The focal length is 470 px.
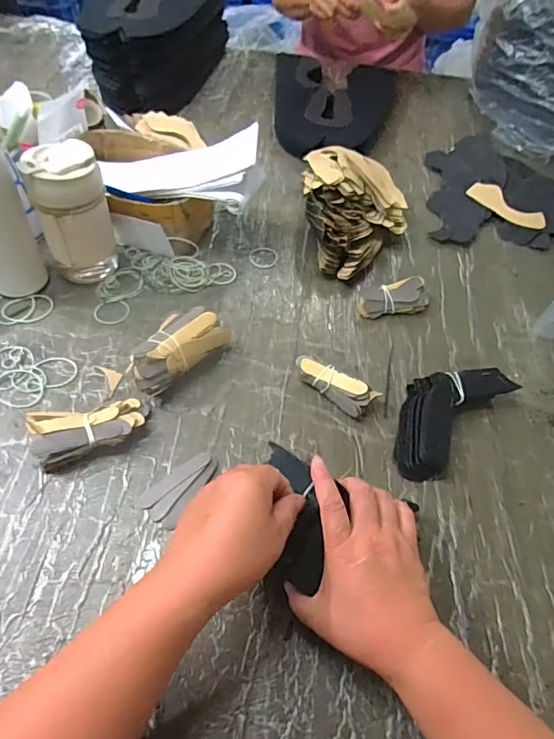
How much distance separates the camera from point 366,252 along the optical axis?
653mm

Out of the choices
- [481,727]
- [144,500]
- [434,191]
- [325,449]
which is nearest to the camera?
[481,727]

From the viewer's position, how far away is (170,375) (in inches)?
19.86

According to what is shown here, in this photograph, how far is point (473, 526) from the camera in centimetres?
46.2

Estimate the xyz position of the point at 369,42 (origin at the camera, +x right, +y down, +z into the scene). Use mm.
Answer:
(191, -673, 968)

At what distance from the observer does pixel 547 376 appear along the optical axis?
0.58m

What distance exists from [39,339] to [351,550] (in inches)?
16.75

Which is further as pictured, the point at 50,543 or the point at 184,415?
the point at 184,415

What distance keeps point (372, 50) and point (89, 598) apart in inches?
45.51

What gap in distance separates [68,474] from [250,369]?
0.727 feet

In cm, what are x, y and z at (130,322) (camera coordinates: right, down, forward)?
(-18.1, -5.8, 58.4)

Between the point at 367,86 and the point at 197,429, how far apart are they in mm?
754

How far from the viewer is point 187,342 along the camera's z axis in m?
0.52

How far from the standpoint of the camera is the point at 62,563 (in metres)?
0.41

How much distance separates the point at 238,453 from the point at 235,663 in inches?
7.33

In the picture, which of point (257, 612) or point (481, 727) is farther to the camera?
point (257, 612)

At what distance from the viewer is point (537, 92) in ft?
2.77

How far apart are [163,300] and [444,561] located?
0.44 m

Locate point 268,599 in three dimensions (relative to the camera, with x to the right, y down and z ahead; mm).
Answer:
(-8, 200, 409)

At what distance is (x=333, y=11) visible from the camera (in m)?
0.84

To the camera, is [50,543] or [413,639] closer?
[413,639]

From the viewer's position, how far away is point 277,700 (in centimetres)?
36.6

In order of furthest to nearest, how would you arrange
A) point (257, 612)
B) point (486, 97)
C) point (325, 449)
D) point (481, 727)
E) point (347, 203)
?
point (486, 97) → point (347, 203) → point (325, 449) → point (257, 612) → point (481, 727)
